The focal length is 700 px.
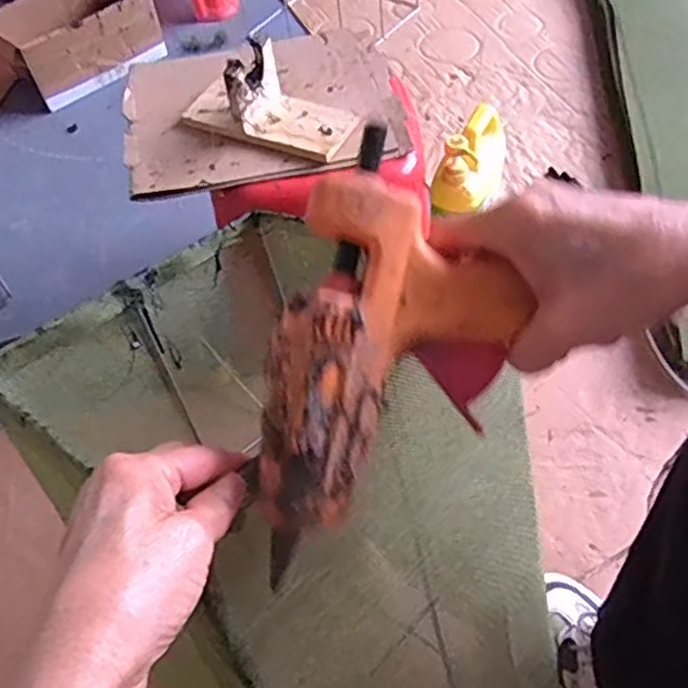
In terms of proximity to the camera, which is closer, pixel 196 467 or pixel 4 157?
pixel 196 467

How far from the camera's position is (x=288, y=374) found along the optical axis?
0.309 metres

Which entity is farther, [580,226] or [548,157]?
[548,157]

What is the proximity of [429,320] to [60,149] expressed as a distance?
1175 mm

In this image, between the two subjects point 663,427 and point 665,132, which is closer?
point 663,427

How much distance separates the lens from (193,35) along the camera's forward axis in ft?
4.849

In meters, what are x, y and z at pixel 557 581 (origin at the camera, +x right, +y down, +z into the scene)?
(0.222, 0.247, 0.734)

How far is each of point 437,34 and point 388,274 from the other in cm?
128.2

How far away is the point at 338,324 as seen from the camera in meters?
0.308

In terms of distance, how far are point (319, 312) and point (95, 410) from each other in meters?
0.330

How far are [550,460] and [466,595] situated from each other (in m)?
0.385

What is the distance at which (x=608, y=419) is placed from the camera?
89.3cm

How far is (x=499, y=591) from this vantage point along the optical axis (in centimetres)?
53.8

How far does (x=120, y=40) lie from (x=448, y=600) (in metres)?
1.288

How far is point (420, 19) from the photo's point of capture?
145.8 centimetres

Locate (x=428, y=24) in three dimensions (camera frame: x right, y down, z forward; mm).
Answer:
(173, -658, 1449)

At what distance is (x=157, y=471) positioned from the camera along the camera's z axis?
287 millimetres

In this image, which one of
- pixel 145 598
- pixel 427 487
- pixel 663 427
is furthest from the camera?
pixel 663 427

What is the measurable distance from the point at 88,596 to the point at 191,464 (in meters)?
0.076

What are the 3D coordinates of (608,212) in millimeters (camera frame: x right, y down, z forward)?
(112, -56, 298)

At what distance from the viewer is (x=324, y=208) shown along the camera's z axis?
0.314 m

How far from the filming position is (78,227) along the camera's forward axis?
118.9cm

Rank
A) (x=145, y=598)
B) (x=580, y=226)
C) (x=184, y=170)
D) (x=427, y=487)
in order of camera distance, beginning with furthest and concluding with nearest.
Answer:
(x=184, y=170) → (x=427, y=487) → (x=580, y=226) → (x=145, y=598)
